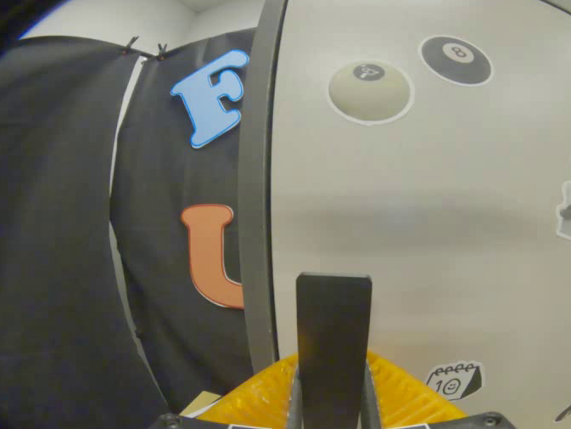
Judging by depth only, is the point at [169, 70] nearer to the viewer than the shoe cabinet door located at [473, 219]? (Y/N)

N

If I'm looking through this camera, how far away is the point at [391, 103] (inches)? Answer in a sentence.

From where the picture was taken, the point at [391, 103] is about 5.1 in away.

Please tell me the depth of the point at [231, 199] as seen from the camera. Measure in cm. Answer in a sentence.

The distance between the lens and the point at [231, 199] is 70.3 cm.

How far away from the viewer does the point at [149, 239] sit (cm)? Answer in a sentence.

In camera coordinates, the point at [149, 239] has a depth of 77.4 cm.

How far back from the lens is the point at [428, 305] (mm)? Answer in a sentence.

The distance between the lens and the point at [428, 305] is 122 mm.

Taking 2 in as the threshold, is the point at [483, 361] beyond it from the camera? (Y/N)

Y

